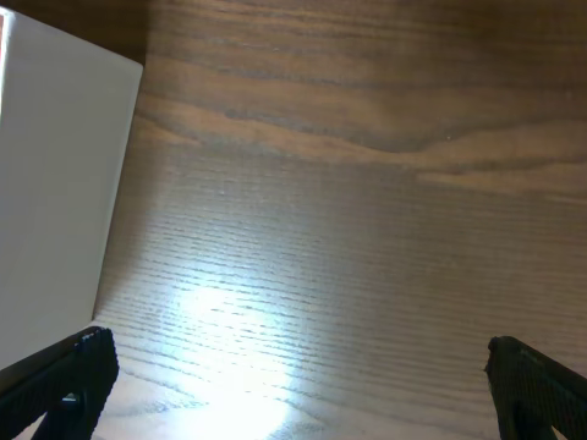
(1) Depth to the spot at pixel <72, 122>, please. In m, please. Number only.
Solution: 0.204
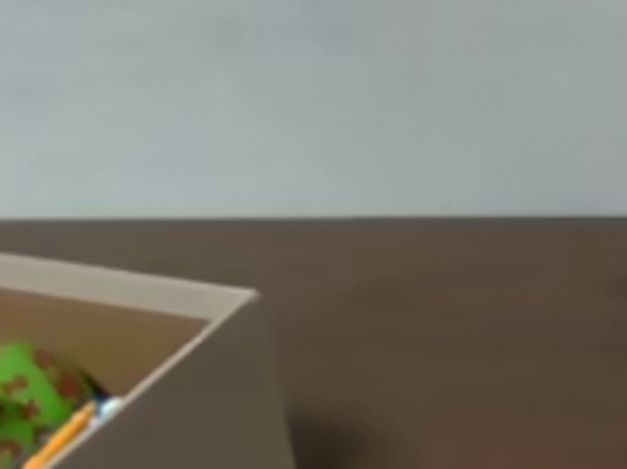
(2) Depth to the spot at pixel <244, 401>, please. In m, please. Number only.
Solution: 0.336
